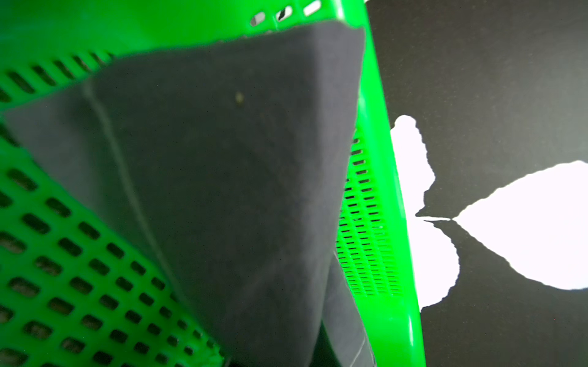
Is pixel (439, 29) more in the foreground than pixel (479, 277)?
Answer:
Yes.
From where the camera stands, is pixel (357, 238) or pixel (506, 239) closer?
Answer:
pixel (357, 238)
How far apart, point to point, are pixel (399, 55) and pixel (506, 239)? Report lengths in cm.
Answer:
18.0
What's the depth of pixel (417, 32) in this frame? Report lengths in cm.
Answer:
16.6
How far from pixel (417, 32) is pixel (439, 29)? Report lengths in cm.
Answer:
1.5
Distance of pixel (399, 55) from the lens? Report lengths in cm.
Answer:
17.5
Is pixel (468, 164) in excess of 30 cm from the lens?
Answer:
No.
